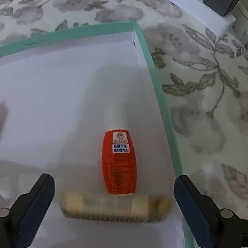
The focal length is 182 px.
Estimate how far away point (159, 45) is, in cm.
20.3
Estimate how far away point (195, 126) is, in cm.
17.2
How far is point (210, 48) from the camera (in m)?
0.206
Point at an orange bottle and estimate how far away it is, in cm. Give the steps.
Pixel: (117, 162)
Endpoints: (101, 163), (136, 160)
Apparent span = √((136 - 101)² + (163 - 160)²) = 35 px
Physical span ≈ 2.8 cm
Distance from the camera = focal length × physical span / apparent span = 182 × 2.8 / 35 = 14.6 cm
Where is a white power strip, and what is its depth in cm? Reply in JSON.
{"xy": [198, 4], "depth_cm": 20.4}
